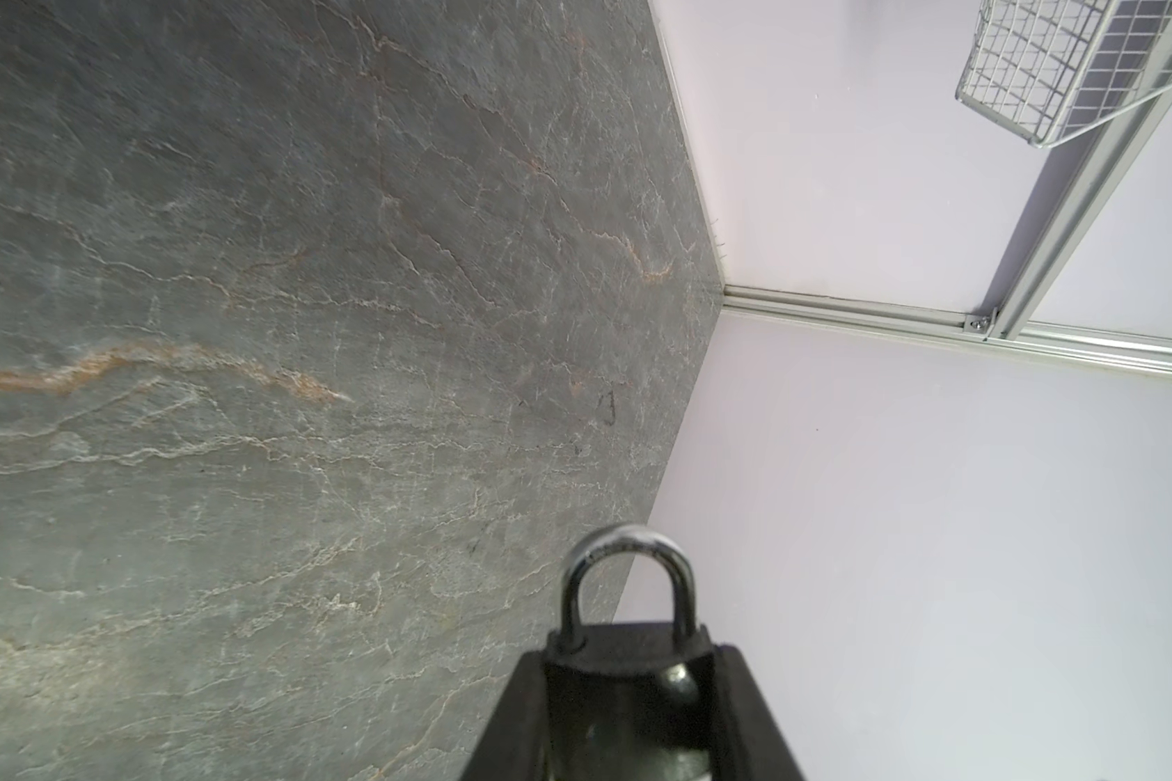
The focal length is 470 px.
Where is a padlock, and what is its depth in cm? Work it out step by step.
Position in the image: (627, 674)
Edge pixels: (543, 658), (712, 658)
Apparent size = 712 - 543 = 169 px
Physical size ≈ 3.0 cm
Distance from the camera = focal length × physical size / apparent size = 470 × 3.0 / 169 = 8.3 cm
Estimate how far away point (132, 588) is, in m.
0.20
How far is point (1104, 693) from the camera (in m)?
0.52
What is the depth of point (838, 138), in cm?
51.5
